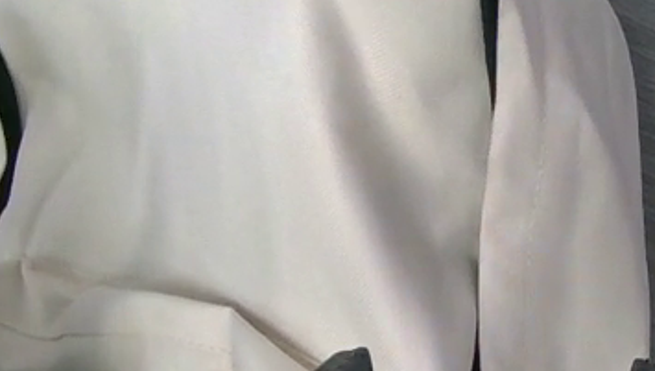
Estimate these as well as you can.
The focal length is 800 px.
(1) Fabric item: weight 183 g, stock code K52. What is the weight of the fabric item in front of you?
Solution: 183 g
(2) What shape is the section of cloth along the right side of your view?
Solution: It is a long, roughly straight strip that narrows and curves inward at the top right.
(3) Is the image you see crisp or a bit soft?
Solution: a bit soft
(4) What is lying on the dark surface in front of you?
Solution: a pale cream fabric item
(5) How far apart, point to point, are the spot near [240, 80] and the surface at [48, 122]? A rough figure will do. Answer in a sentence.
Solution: The direct distance between the spot near [240, 80] and the surface at [48, 122] works out to 11cm.
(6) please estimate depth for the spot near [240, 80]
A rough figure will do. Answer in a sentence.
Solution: In camera coordinates, the spot near [240, 80] has a depth of 30cm.
